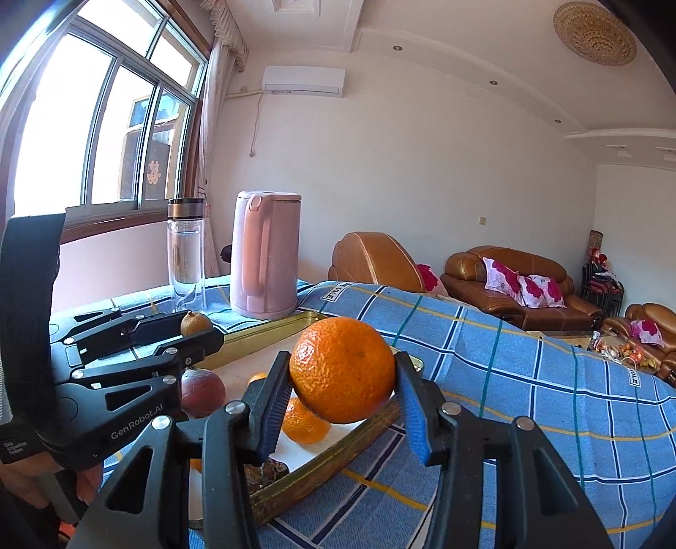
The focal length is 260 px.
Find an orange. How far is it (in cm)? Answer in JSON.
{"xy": [341, 368], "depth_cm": 9.4}
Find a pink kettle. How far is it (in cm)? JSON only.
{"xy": [271, 216], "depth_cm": 40.3}
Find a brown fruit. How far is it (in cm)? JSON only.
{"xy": [195, 323], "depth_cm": 16.3}
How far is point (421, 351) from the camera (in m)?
0.360
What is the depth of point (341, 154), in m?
2.267
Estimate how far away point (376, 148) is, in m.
2.268
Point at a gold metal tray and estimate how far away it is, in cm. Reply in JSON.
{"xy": [282, 494], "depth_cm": 12.8}
